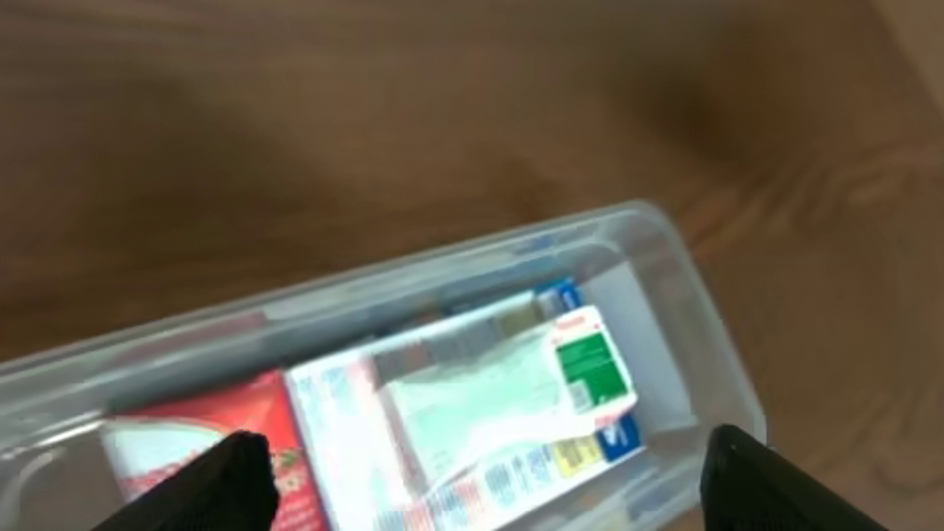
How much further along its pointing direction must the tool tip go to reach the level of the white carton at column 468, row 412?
The white carton at column 468, row 412 is 15.2 cm ahead.

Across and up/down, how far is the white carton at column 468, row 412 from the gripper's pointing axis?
Move the gripper 0.1 cm left and 12.5 cm down.

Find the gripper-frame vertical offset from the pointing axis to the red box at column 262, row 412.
The up/down move of the end effector in its own frame that lines it up with the red box at column 262, row 412 is 11.2 cm down.

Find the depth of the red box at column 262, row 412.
It's roughly 26.7 cm from the lens.

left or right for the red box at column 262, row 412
That's left.

